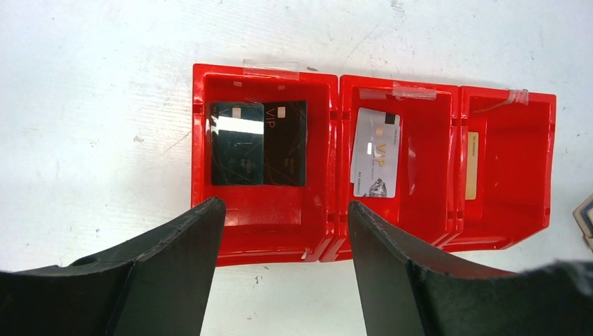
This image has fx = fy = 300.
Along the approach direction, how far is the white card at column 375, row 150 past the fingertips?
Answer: About 163 mm.
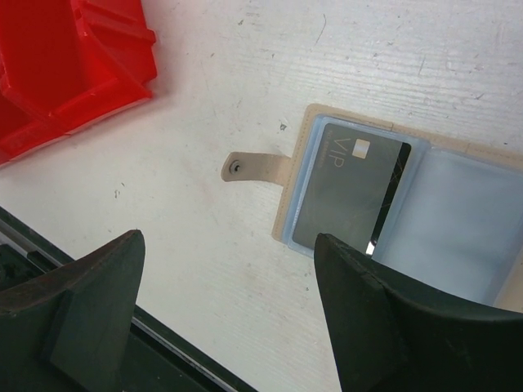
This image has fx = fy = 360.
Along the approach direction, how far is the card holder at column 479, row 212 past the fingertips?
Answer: About 39 mm.
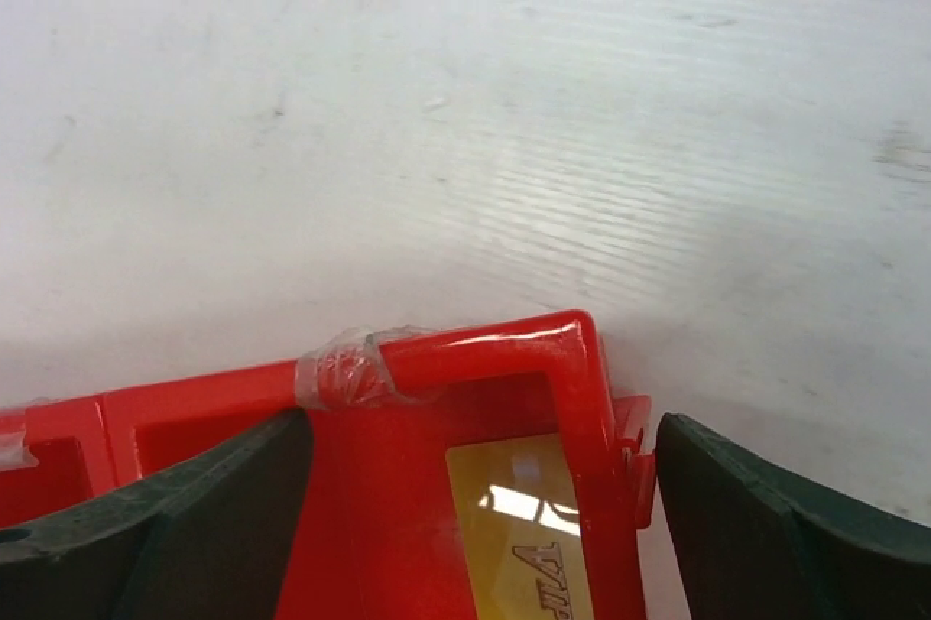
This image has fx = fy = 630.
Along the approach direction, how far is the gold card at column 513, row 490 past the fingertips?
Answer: About 9 mm.
